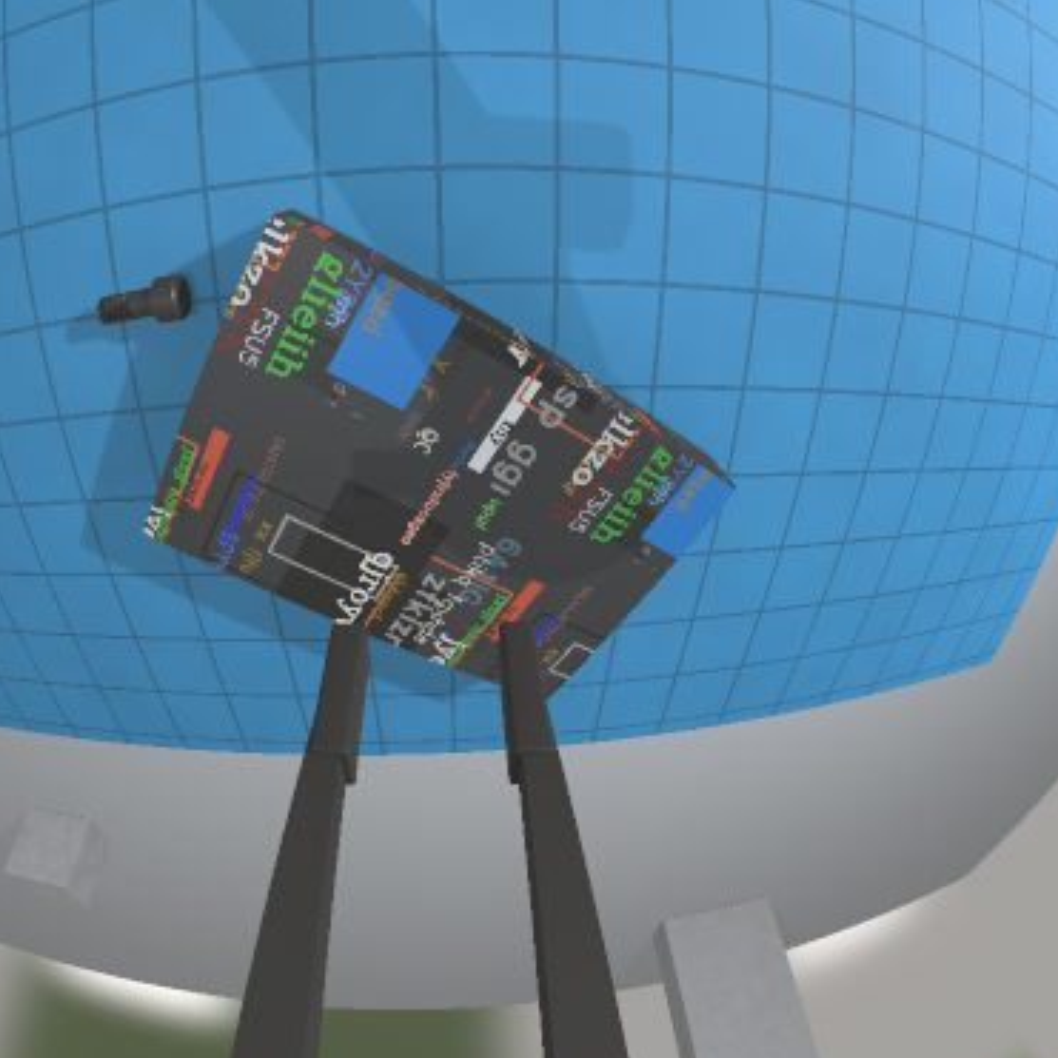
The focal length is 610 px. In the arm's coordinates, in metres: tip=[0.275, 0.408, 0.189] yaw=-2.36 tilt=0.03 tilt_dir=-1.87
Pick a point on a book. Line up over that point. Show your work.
Book: at (420, 463)
Spot straight below the gripper: (427, 418)
Error right in the image ≈ -0.003 m
Error up in the image ≈ -0.018 m
Image right, in the arm's axes = (cos(yaw), sin(yaw)) = (cos(-2.36), sin(-2.36)) = (-0.710, -0.704)
Image up, in the arm's axes = (-sin(yaw), cos(yaw)) = (0.704, -0.710)
Move = error right · image right + error up · image up = -0.003 · (-0.710, -0.704) + (-0.018) · (0.704, -0.710) = (-0.011, 0.015) m
New position = tip + move = (0.275, 0.408) + (-0.011, 0.015) = (0.264, 0.423) m
Length of the move = √((-0.011)² + 0.015²) = 0.019 m
Already lined up (within 0.02 m)? 0.019 < 0.02, so yes
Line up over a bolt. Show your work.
Bolt: at (149, 303)
Spot straight below the gripper: (427, 418)
Error right in the image ≈ -0.106 m
Error up in the image ≈ 0.046 m
Image right, in the arm's axes = (cos(yaw), sin(yaw)) = (cos(-2.36), sin(-2.36)) = (-0.710, -0.704)
Image up, in the arm's axes = (-sin(yaw), cos(yaw)) = (0.704, -0.710)
Move = error right · image right + error up · image up = -0.106 · (-0.710, -0.704) + 0.046 · (0.704, -0.710) = (0.108, 0.042) m
New position = tip + move = (0.275, 0.408) + (0.108, 0.042) = (0.383, 0.450) m
Length of the move = √(0.108² + 0.042²) = 0.116 m
Already lined up (within 0.02 m)? 0.116 ≥ 0.02, so no
